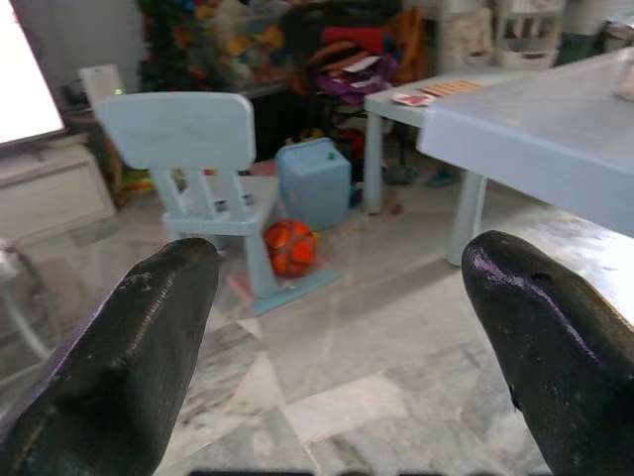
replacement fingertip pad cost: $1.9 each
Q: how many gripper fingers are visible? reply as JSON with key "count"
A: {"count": 2}
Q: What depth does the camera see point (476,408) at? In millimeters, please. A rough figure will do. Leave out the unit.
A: 906
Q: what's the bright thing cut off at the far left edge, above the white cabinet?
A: a lit screen
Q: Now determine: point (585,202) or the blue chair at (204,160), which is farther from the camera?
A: blue chair at (204,160)
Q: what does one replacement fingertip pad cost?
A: One replacement fingertip pad costs $1.9.
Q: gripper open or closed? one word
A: Open
